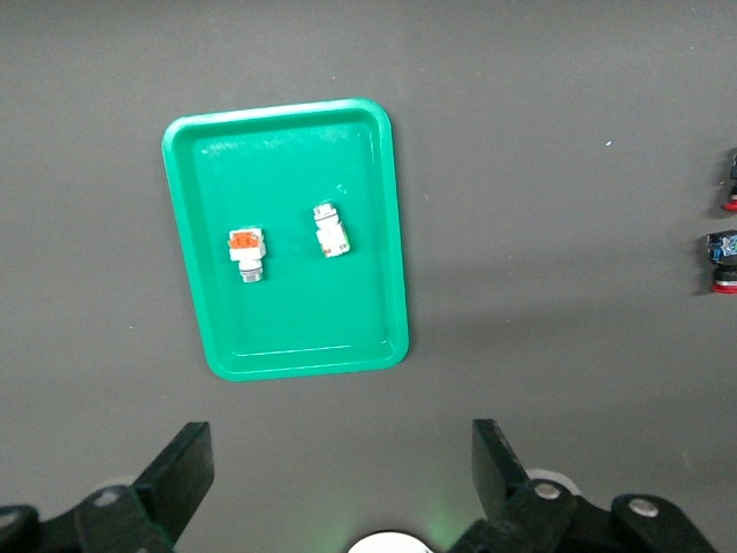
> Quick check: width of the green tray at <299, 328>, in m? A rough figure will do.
0.26 metres
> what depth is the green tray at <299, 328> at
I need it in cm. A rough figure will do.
59 centimetres
